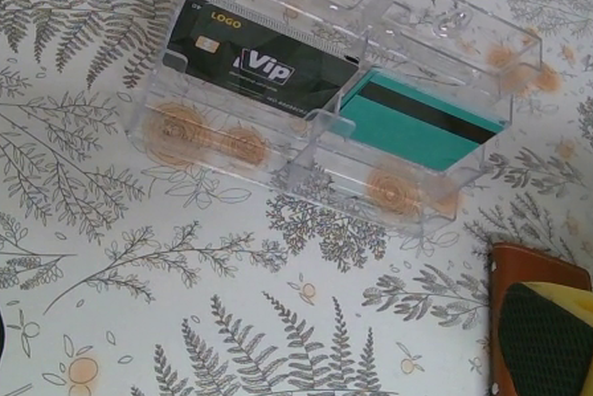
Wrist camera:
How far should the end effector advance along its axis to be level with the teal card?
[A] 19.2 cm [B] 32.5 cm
A
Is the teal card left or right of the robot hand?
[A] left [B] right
B
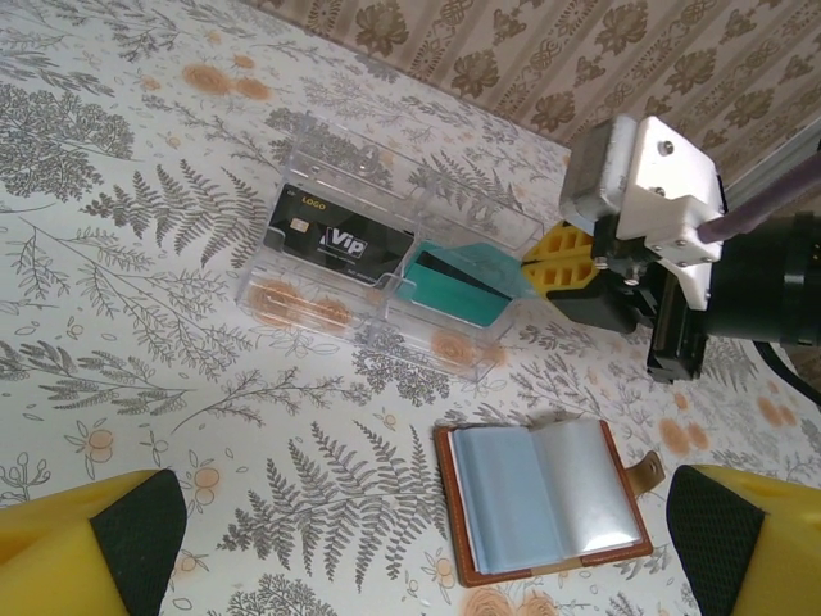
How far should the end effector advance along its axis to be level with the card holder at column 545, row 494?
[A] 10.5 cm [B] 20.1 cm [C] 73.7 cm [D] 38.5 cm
B
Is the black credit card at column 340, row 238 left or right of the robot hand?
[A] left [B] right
A
